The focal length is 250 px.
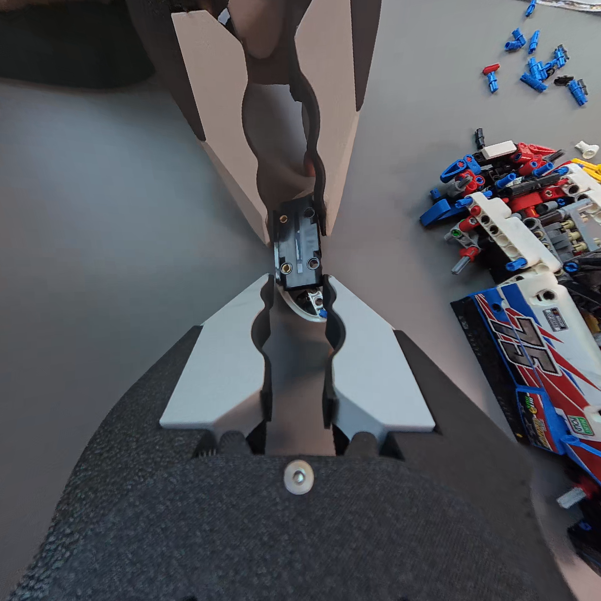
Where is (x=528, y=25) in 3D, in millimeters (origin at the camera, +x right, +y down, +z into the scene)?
(219, -264, 242)

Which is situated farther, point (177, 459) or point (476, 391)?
point (476, 391)

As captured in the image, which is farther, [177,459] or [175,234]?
[175,234]

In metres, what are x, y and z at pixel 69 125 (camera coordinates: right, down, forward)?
(-0.149, -0.112, 0.162)

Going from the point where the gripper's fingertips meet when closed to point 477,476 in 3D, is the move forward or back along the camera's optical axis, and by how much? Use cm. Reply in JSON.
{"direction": "back", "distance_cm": 9.9}

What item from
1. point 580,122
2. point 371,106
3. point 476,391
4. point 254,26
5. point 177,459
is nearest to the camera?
point 177,459

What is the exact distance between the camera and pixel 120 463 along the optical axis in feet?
0.180

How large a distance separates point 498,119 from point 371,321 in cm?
24.4

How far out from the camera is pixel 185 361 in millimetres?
79

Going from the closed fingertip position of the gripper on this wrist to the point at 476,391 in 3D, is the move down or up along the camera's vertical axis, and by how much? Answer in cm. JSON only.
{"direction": "down", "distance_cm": 7.4}

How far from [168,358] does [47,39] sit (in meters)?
0.223

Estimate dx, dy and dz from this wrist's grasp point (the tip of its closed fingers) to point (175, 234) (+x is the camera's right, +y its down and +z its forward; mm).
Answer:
(-79, -27, 6)

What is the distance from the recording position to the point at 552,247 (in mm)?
151

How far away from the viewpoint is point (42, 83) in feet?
0.541

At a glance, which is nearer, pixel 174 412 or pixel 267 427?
pixel 174 412

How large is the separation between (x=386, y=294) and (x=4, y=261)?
227 millimetres

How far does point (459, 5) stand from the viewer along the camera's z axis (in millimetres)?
234

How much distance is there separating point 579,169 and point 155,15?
254mm

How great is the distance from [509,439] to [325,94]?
0.223 m

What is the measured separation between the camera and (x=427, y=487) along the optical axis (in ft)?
0.158

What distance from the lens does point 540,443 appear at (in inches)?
5.86

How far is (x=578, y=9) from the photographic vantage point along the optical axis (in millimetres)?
254

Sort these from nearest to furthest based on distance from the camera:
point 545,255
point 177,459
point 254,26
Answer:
1. point 177,459
2. point 254,26
3. point 545,255

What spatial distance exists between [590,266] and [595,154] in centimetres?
18.2

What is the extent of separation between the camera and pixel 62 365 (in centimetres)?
13.6

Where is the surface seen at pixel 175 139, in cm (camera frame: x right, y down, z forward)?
(-8.4, -10.9, 17.1)

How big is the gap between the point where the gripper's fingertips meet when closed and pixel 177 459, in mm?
112
